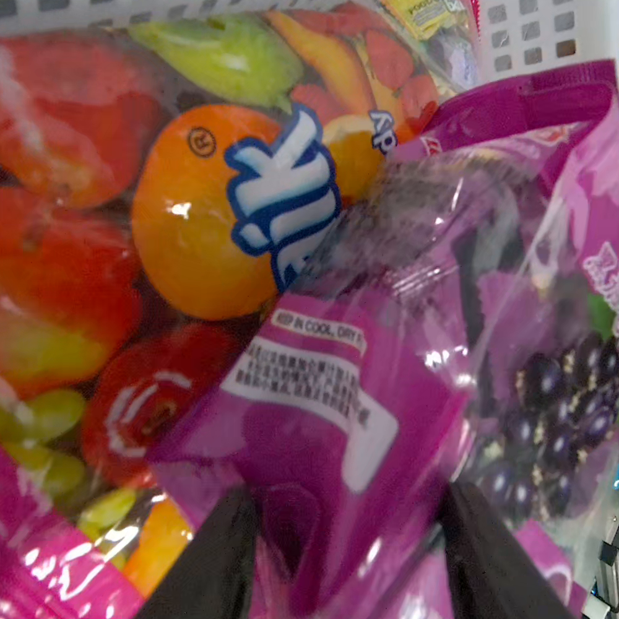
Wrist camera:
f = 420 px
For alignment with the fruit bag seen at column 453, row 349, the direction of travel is right.
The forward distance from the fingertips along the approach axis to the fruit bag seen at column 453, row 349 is 0.7 centimetres.
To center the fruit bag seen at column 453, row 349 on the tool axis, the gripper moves 2.2 centimetres right and 3.6 centimetres up.
